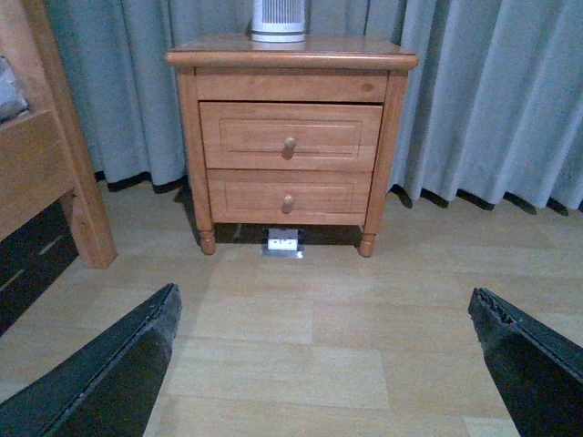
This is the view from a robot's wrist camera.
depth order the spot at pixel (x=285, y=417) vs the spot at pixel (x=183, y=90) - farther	The spot at pixel (x=183, y=90).
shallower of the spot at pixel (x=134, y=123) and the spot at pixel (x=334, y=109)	The spot at pixel (x=334, y=109).
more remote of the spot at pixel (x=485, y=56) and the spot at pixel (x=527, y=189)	The spot at pixel (x=527, y=189).
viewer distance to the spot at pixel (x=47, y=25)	63.3 centimeters.
